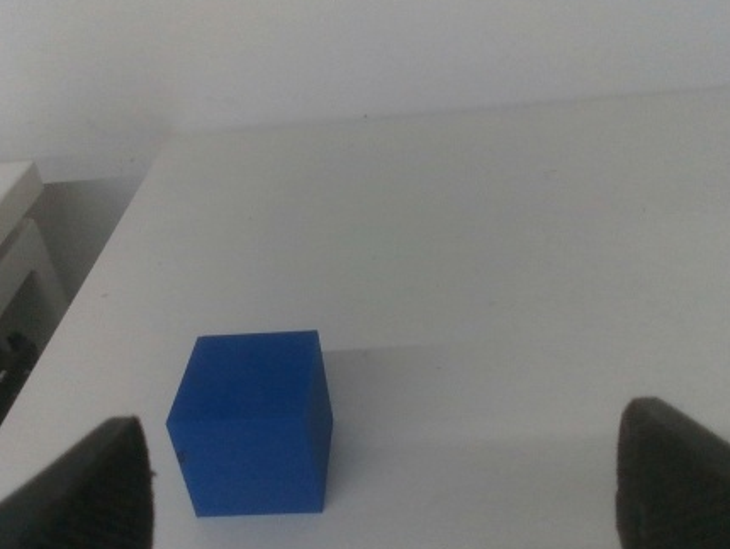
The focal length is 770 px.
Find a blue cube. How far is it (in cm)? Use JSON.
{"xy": [252, 413], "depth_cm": 25.2}
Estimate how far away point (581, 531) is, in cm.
26.6
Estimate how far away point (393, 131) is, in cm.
57.9
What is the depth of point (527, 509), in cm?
27.7
